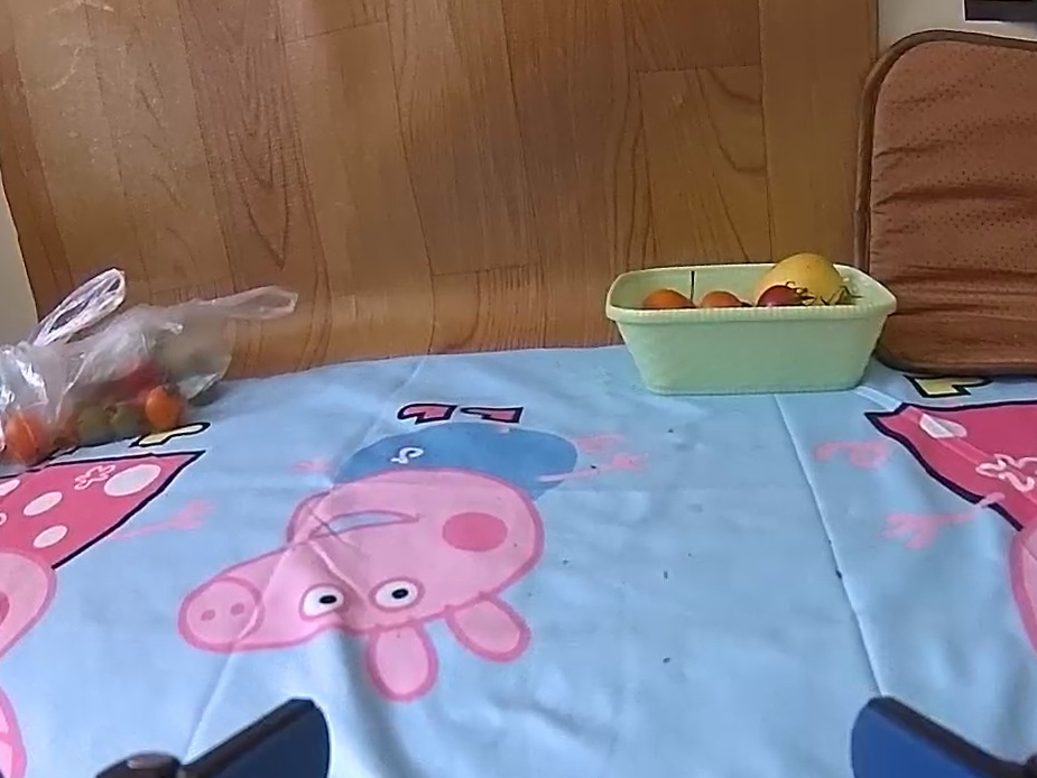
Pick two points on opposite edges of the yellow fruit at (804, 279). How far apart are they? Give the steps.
Real span: about 5.4 cm
Opposite edges: (761, 279), (841, 279)
Span in pixels = 841 - 761 = 80 px
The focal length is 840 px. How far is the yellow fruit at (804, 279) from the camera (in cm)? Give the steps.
Depth = focal length * real span / span in pixels = 840 * 5.4 / 80 = 56.7 cm
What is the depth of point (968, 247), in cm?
57.1
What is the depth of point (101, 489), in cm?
45.0
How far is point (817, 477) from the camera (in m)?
0.380
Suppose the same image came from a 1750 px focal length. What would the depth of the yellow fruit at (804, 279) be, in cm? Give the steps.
Depth = focal length * real span / span in pixels = 1750 * 5.4 / 80 = 118.1 cm
